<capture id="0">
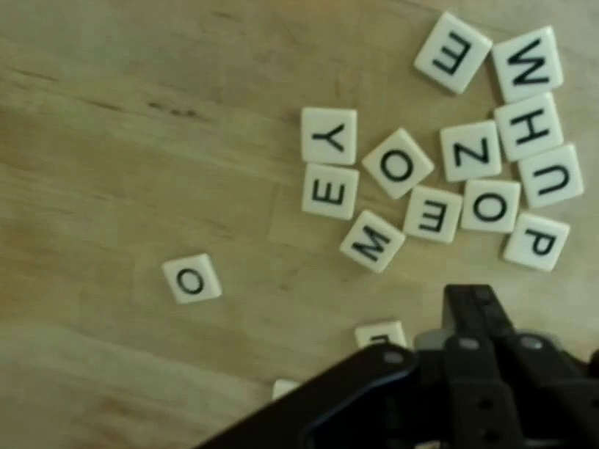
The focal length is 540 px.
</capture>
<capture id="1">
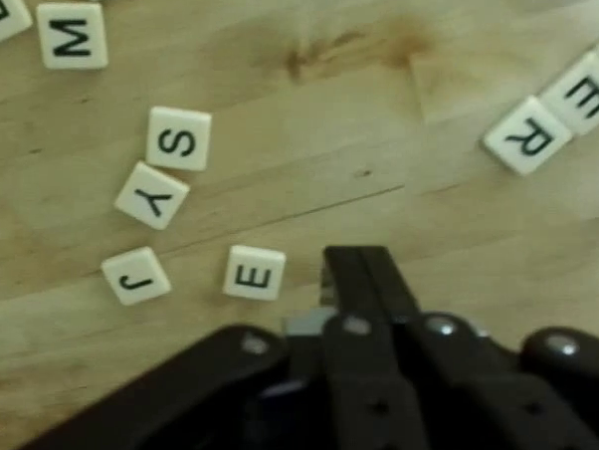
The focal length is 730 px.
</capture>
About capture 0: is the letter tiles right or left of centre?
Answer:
Right.
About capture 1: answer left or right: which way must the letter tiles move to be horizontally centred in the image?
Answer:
Right.
